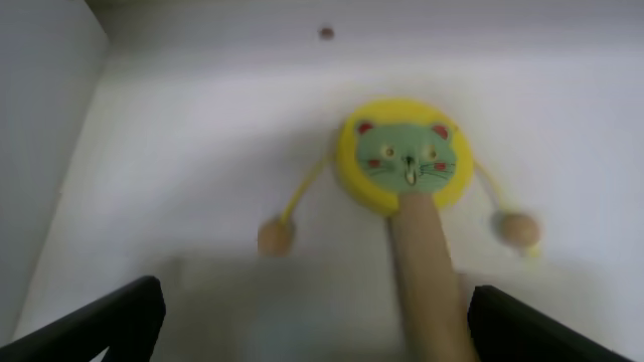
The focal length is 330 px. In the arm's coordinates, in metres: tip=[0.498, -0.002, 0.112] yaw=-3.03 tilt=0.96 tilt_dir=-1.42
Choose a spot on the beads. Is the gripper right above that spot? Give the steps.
Beads: pixel (272, 236)
Spot straight below the gripper: (323, 292)
Gap right in the picture ≈ -0.020 m
Gap up in the picture ≈ 0.018 m
Picture right, in the arm's axes = (cos(yaw), sin(yaw)) = (cos(-3.03), sin(-3.03)) = (-0.994, -0.111)
Picture up, in the arm's axes = (-sin(yaw), cos(yaw)) = (0.111, -0.994)
Move = gap right × picture right + gap up × picture up = -0.020 × (-0.994, -0.111) + 0.018 × (0.111, -0.994) = (0.022, -0.016) m
Target = tip + move = (0.498, -0.002) + (0.022, -0.016) = (0.520, -0.018) m
Distance to move = √(0.022² + (-0.016)²) = 0.027 m
Lined up (within 0.02 m)? 0.027 ≥ 0.02, so no
